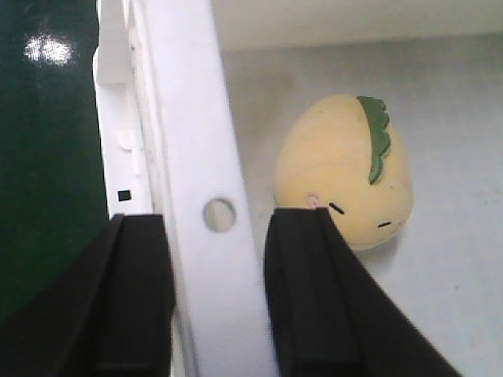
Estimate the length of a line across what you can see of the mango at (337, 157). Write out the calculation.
True size ≈ 7.6 cm
Edge pixels: (290, 130), (412, 200)
Size in pixels = √((412 − 290)² + (200 − 130)²) = 141 px
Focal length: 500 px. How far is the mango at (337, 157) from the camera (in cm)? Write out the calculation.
Depth = focal length × true size ÷ size in pixels = 500 × 7.6 ÷ 141 = 27.0 cm
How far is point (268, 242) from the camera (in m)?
0.100
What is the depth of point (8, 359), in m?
0.064
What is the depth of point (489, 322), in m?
0.332
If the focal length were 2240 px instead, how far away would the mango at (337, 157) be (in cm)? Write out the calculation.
Depth = focal length × true size ÷ size in pixels = 2240 × 7.6 ÷ 141 = 120.7 cm
